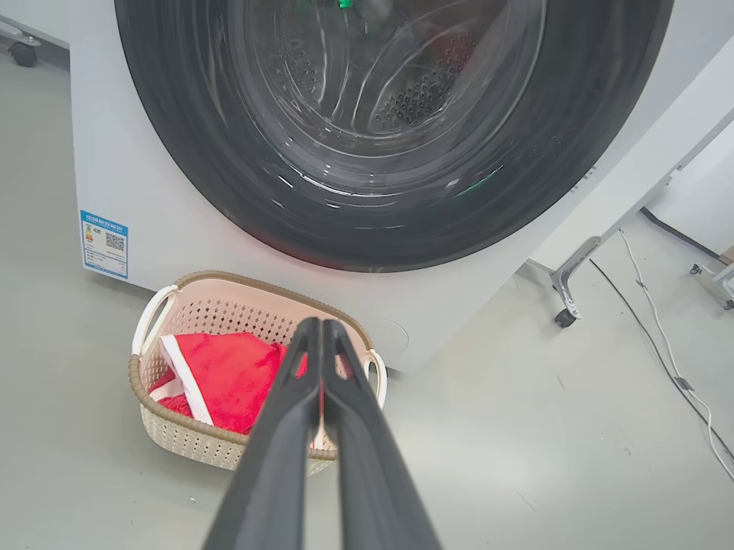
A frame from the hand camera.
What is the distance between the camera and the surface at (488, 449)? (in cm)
Depth: 68.2 cm.
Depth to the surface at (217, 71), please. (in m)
Roughly 0.358 m from the viewpoint.
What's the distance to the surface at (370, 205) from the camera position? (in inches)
Looks like 17.4 in.
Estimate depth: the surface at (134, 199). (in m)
Depth: 0.451 m.
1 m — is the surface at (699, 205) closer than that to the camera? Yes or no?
no
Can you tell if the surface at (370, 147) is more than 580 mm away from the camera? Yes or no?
no
